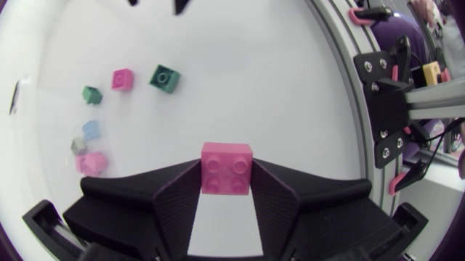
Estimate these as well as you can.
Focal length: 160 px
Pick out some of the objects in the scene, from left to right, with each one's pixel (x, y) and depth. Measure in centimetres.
1. green toy brick: [91, 95], 21.4 cm
2. light blue toy brick: [91, 130], 24.4 cm
3. green toy brick: [166, 79], 20.4 cm

